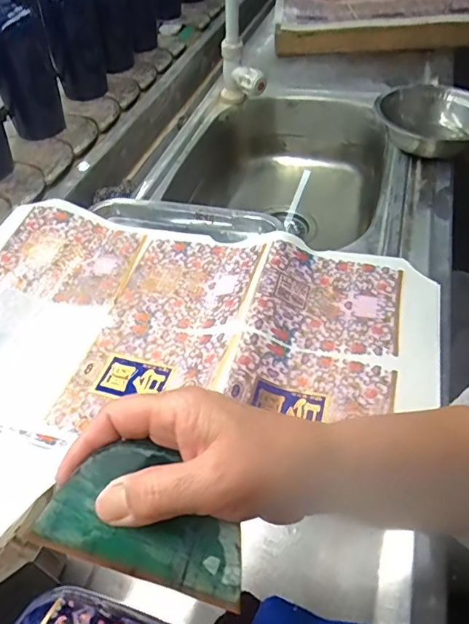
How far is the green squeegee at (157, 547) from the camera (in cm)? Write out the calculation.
Edges: (36, 519), (241, 591)
Actual size ≈ 10.3 cm
Apparent size = √((241 − 36)² + (591 − 519)²) = 217 px
Focal length ≈ 500 px
Depth = focal length × actual size / apparent size = 500 × 10.3 / 217 = 23.7 cm
